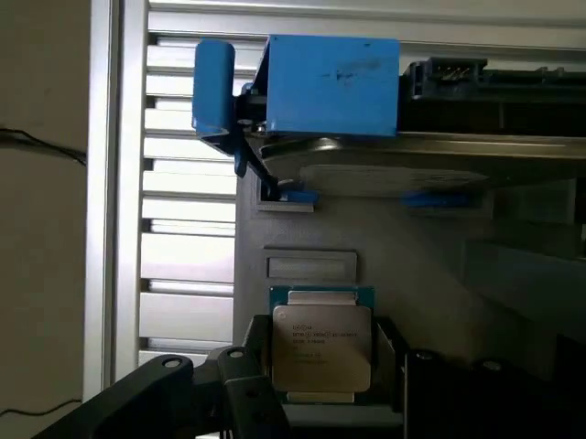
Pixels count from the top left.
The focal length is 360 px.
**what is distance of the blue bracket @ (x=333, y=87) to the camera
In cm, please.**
About 6.9 cm

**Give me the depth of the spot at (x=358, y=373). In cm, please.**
About 13.9 cm

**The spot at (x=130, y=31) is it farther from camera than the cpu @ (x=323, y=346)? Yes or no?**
Yes

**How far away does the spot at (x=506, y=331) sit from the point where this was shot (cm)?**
About 22.1 cm

